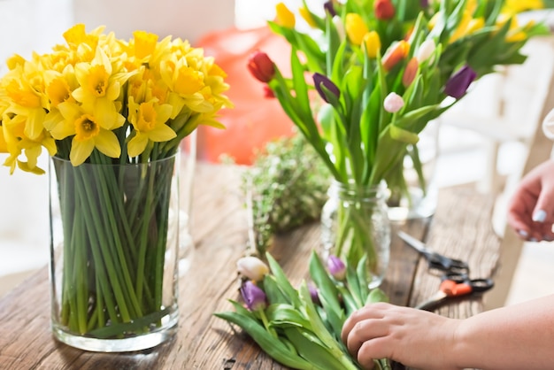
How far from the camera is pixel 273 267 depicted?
39.7 inches

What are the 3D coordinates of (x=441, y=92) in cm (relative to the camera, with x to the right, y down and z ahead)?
(25, -14, 114)

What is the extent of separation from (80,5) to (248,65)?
1102mm

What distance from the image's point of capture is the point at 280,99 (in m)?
1.12

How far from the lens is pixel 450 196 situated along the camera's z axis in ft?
5.28

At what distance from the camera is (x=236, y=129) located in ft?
7.13

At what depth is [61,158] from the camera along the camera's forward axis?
0.83 m

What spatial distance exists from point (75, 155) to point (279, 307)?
0.32 meters

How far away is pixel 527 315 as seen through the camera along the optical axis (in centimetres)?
78

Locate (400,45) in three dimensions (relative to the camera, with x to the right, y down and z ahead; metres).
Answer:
(0.18, -0.20, 1.05)

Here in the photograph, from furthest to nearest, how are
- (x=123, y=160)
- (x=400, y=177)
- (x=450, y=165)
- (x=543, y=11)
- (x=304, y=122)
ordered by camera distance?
(x=450, y=165)
(x=543, y=11)
(x=400, y=177)
(x=304, y=122)
(x=123, y=160)

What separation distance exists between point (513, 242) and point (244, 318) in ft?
3.05

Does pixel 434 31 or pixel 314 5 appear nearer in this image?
pixel 434 31

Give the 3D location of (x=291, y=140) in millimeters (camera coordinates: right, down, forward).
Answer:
(30, -93, 1525)

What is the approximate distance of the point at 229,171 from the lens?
1.66m

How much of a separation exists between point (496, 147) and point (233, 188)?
1489 mm

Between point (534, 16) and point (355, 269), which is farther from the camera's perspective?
point (534, 16)

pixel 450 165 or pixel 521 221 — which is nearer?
pixel 521 221

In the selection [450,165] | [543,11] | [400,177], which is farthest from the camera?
[450,165]

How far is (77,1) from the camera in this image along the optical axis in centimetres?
201

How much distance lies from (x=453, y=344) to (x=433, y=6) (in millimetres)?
704

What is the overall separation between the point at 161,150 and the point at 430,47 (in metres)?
0.42

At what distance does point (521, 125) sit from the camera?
8.29 ft
